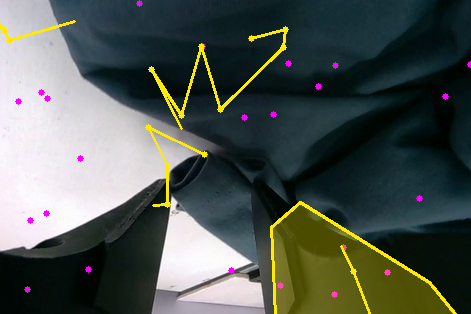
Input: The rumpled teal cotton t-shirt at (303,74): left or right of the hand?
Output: right
